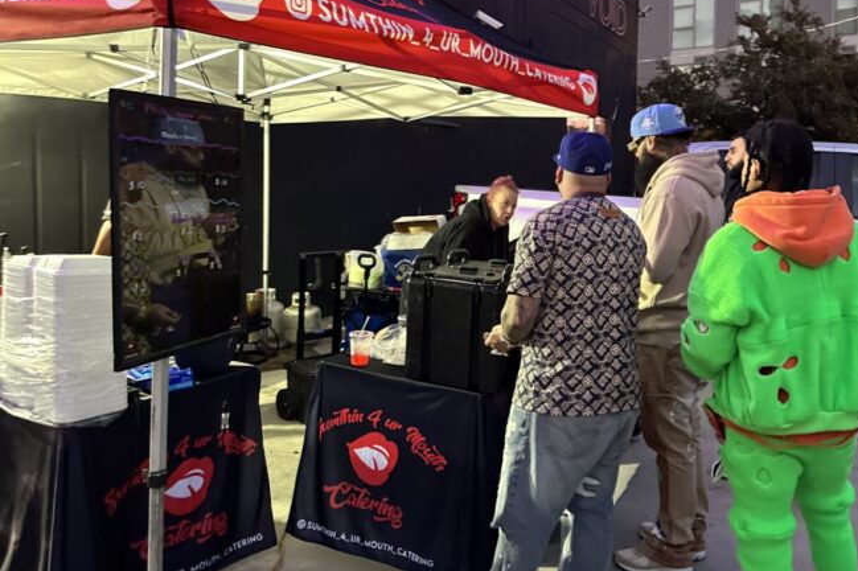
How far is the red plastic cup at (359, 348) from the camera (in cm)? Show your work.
Edge pixels: (361, 329), (361, 367)
Physical size ≈ 16.8 cm
Apparent size = 367 − 329 = 38 px
Focal length ≈ 710 px
Distance = focal length × physical size ÷ apparent size = 710 × 16.8 ÷ 38 = 313.9 cm
